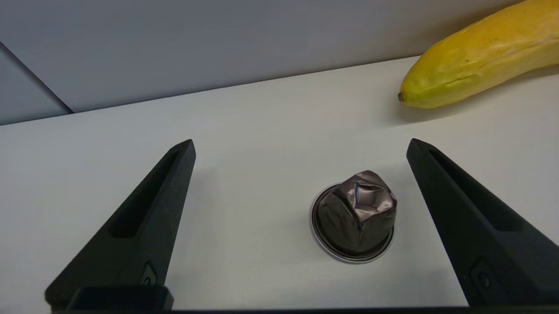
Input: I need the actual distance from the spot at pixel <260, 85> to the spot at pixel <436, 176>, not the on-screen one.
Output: 12.2 centimeters.
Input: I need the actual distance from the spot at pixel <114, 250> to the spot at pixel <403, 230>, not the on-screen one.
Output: 11.5 centimeters.
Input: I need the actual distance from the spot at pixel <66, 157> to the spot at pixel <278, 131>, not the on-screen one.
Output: 12.1 centimeters.
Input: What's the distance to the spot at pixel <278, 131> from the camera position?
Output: 16.3 centimeters.
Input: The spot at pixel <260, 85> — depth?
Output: 18.3 centimeters.
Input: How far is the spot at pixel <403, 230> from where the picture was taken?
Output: 13.0 centimeters.
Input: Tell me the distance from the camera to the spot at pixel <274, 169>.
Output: 14.9 centimeters.
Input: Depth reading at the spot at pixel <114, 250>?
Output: 6.7 centimeters.
